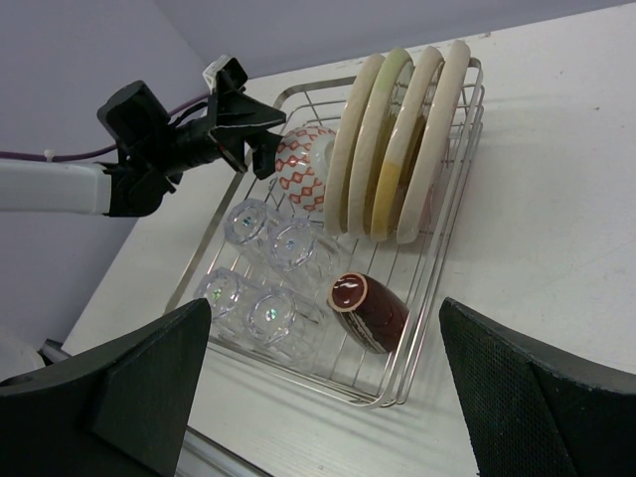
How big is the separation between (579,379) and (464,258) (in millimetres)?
397

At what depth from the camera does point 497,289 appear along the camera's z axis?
414mm

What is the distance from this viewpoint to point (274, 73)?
36.90 inches

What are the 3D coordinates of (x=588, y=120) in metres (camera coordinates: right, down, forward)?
(0.313, -0.148, 0.460)

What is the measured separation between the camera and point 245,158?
511 mm

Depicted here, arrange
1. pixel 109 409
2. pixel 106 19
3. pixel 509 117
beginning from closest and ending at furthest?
pixel 109 409 → pixel 509 117 → pixel 106 19

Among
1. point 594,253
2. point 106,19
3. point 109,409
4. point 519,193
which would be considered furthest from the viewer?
point 106,19

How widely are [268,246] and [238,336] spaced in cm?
10.4

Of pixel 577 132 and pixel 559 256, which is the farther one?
pixel 577 132

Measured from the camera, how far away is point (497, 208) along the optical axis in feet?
1.510

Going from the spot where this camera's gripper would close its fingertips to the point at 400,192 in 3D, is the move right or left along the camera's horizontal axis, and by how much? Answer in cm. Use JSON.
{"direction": "right", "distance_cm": 6.8}

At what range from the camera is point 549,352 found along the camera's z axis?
0.292 ft

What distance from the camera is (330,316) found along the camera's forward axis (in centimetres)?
45.1

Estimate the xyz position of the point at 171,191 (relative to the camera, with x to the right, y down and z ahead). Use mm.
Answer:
(-211, -73, 531)

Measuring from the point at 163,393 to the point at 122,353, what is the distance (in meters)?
0.025

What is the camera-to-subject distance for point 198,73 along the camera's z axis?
97.7cm

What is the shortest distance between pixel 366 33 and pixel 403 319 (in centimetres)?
58.9

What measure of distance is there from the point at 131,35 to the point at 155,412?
956 mm

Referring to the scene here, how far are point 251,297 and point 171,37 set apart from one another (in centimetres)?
77.8

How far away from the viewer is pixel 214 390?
0.522m

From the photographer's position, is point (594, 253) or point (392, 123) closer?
point (392, 123)

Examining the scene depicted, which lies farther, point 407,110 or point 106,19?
point 106,19

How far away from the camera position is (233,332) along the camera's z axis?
0.435m

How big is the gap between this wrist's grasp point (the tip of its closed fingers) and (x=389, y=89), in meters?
0.253

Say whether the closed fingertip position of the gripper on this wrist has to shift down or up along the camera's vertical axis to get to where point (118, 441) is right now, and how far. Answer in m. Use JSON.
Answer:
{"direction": "down", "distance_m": 0.024}

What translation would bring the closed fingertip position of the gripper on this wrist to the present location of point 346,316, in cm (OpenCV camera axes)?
(2.0, 4.8, 20.9)

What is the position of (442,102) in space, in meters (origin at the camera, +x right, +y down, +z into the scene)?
(0.092, -0.111, 0.305)
